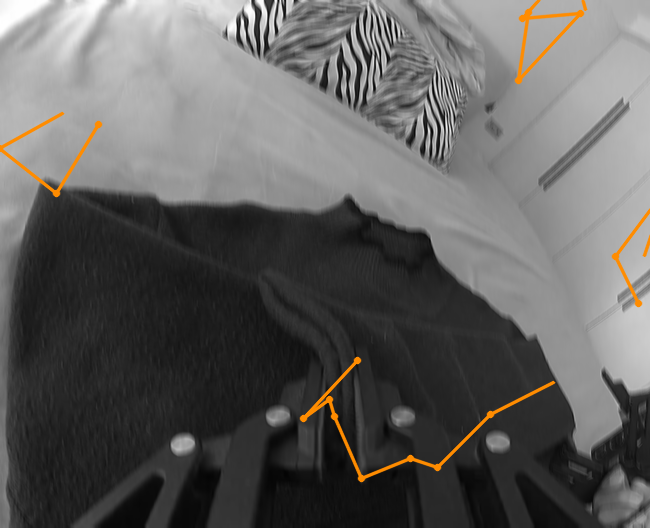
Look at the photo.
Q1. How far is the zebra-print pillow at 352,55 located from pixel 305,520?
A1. 26.3 in

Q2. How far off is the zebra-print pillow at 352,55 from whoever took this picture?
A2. 20.3 in

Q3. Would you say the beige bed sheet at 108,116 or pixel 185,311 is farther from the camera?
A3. the beige bed sheet at 108,116

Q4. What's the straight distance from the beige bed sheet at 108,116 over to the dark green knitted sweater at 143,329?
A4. 6.8 in

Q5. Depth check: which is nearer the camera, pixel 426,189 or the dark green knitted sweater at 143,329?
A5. the dark green knitted sweater at 143,329

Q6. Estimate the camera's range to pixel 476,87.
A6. 28.7 in

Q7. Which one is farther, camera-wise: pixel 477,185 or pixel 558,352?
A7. pixel 477,185

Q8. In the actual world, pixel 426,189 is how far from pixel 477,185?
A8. 18.2 in

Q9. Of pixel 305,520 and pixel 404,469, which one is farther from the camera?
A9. pixel 305,520

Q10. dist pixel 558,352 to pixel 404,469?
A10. 21.4 in

